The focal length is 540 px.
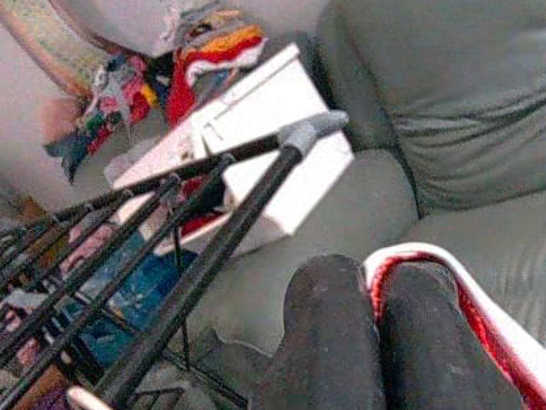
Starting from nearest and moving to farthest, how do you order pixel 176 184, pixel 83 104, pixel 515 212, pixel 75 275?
pixel 75 275 → pixel 176 184 → pixel 515 212 → pixel 83 104

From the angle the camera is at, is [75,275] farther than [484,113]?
No

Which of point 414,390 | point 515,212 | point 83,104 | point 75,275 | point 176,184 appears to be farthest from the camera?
point 83,104

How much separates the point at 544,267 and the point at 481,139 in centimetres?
28.6

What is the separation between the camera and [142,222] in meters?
0.589

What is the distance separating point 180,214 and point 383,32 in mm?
636

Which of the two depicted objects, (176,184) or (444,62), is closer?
(176,184)

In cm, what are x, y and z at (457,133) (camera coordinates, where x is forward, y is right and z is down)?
(92.0, 32.4, -12.6)

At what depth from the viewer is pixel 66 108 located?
5.268 feet

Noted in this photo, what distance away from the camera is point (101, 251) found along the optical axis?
536 millimetres

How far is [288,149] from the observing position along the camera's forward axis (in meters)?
0.473

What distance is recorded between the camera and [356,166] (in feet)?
3.523

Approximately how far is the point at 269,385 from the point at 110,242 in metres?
0.507

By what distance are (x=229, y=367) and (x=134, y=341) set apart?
22.38 inches

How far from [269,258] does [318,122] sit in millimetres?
457

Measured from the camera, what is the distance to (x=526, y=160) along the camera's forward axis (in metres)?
0.856

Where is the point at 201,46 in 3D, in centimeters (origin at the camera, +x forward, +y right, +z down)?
(129.7, -16.2, -36.5)

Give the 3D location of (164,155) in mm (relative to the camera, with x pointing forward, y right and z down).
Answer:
(891, -171, -78)

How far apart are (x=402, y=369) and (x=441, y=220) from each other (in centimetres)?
94.1

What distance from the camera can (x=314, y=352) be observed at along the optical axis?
6.5 centimetres

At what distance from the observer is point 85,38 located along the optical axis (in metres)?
1.565

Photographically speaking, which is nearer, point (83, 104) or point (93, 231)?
point (93, 231)

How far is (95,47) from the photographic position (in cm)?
157.0
